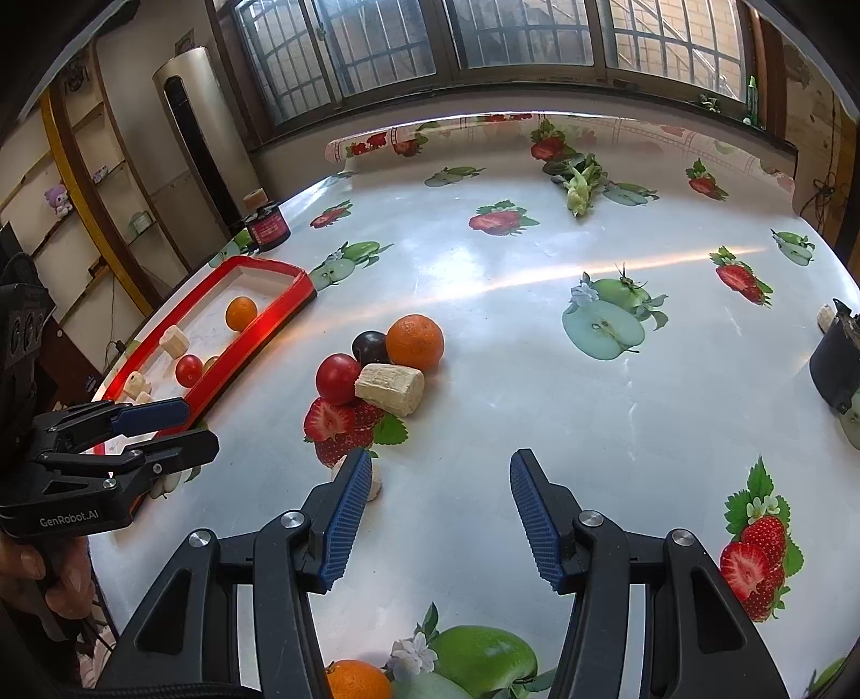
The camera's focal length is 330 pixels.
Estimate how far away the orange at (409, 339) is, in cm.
20.7
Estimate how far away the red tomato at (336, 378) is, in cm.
20.3
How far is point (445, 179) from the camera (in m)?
0.448
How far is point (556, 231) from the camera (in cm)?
29.5
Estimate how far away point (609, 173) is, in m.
0.379
